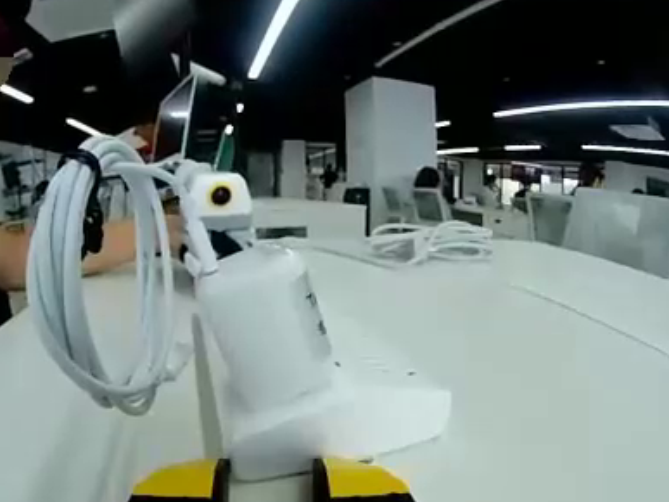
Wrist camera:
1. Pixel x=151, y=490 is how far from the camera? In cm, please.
7.1 centimetres.
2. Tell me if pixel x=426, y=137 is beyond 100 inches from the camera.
Yes.
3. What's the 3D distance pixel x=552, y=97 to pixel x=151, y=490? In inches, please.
226.5 inches.
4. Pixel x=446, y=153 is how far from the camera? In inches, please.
235.8 inches.
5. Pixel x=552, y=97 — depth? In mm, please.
4245 millimetres.
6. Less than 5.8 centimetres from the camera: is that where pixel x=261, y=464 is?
No.
